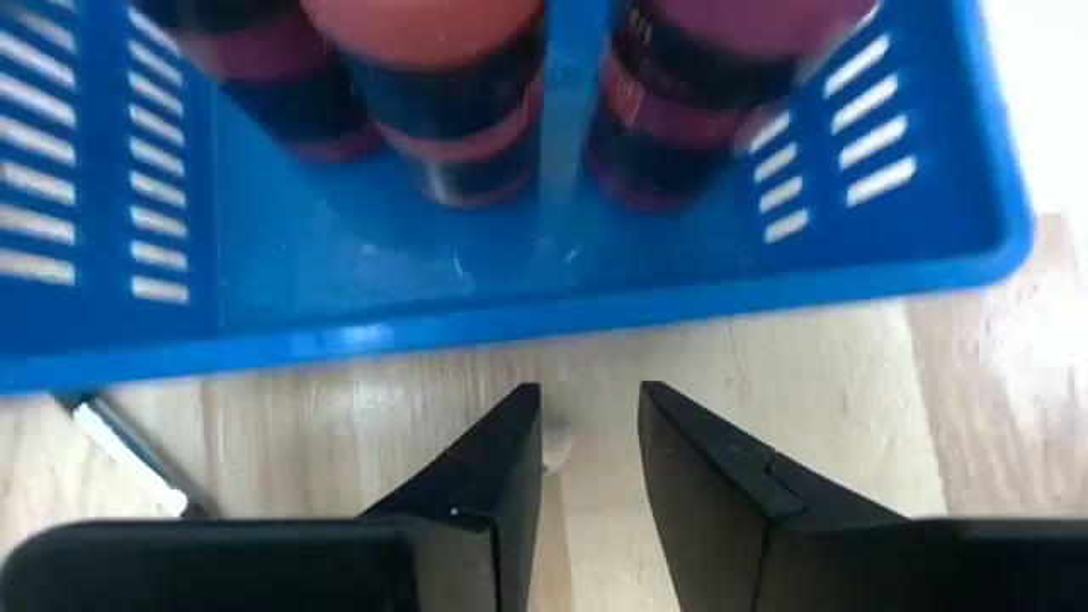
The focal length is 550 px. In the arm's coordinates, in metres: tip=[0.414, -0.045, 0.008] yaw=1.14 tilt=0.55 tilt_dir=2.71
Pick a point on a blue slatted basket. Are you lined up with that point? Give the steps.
Blue slatted basket: pixel (206, 255)
Spot straight below the gripper: (592, 409)
Offset right in the picture ≈ -0.087 m
Offset up in the picture ≈ 0.035 m
Picture right, in the arm's axes = (cos(yaw), sin(yaw)) = (cos(1.14), sin(1.14)) = (0.418, 0.909)
Picture up, in the arm's axes = (-sin(yaw), cos(yaw)) = (-0.909, 0.418)
Move = offset right × picture right + offset up × picture up = -0.087 × (0.418, 0.909) + 0.035 × (-0.909, 0.418) = (-0.068, -0.064) m
New position = tip + move = (0.414, -0.045) + (-0.068, -0.064) = (0.346, -0.109) m
Distance to move = √((-0.068)² + (-0.064)²) = 0.093 m
Lined up (within 0.02 m)? 0.093 ≥ 0.02, so no
